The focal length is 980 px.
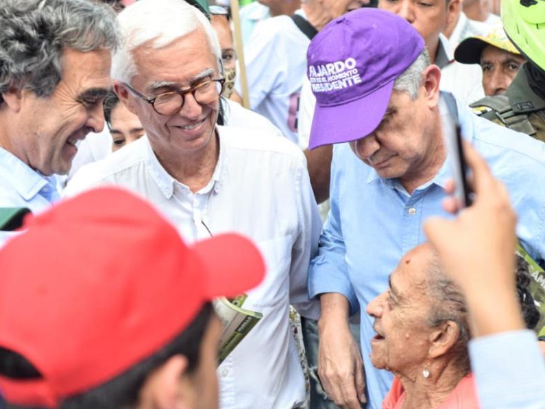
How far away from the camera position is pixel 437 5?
5.73 metres

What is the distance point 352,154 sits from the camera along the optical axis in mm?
3663

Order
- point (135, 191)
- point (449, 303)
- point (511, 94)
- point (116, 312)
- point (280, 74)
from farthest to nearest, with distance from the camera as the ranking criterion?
point (280, 74) → point (511, 94) → point (135, 191) → point (449, 303) → point (116, 312)

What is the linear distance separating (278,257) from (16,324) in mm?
2072

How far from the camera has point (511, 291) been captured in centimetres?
166

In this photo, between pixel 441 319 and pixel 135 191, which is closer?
pixel 441 319

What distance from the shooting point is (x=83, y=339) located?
1431 millimetres

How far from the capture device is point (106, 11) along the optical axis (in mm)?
3256

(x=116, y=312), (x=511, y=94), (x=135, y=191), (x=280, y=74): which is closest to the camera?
(x=116, y=312)

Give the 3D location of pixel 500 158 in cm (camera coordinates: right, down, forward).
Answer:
(75, -15, 328)

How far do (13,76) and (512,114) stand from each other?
1.98 metres

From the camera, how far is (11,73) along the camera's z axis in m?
3.09

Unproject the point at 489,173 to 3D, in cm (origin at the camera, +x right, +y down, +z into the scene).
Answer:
(37, -5, 168)

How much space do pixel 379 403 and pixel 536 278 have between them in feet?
2.26

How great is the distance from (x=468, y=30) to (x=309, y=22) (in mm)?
1086

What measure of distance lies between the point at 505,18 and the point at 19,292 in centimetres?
312

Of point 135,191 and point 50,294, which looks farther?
point 135,191

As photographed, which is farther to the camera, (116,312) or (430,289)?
(430,289)

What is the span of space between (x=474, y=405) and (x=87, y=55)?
164 centimetres

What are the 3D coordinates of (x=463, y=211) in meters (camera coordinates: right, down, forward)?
(0.32, 0.01, 1.66)

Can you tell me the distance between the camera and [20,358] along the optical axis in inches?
57.7

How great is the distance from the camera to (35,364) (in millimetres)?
1437

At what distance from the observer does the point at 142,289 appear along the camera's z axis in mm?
1474
